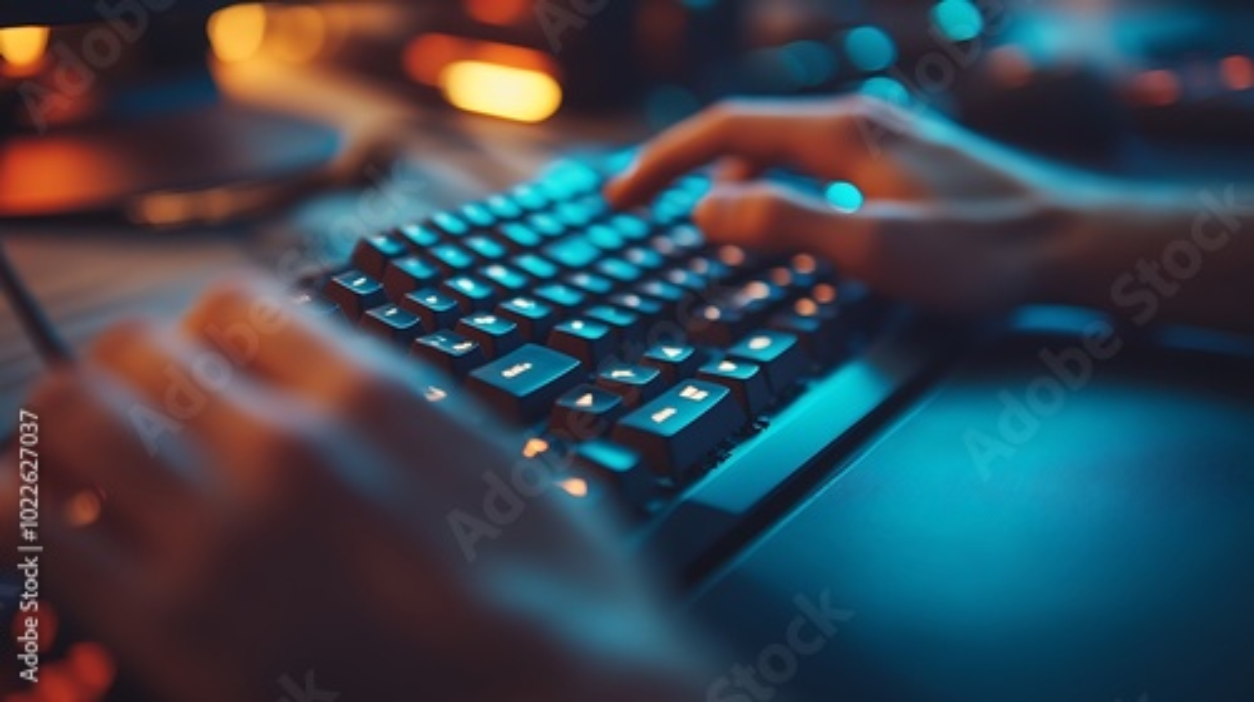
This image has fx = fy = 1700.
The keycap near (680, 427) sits 14.9 inches from the camera.
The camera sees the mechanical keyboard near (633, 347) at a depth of 16.4 inches.
